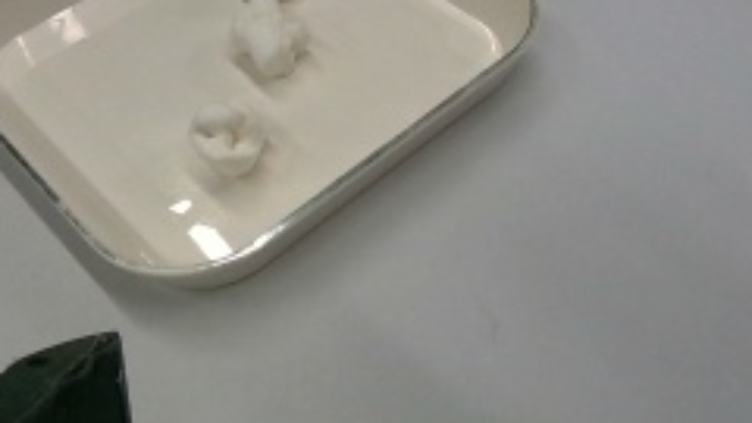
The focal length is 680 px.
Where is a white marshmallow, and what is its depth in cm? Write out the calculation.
Location: (224, 126)
Edges: (200, 109), (255, 165)
Size in the image = √((255 − 200)² + (165 − 109)²) = 78 px
Actual size ≈ 2.0 cm
Distance = focal length × actual size / size in the image = 680 × 2.0 / 78 = 17.4 cm
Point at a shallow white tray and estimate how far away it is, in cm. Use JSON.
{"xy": [83, 54], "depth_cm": 22.8}
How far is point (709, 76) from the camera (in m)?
0.212
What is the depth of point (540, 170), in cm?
19.6
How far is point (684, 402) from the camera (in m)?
0.159
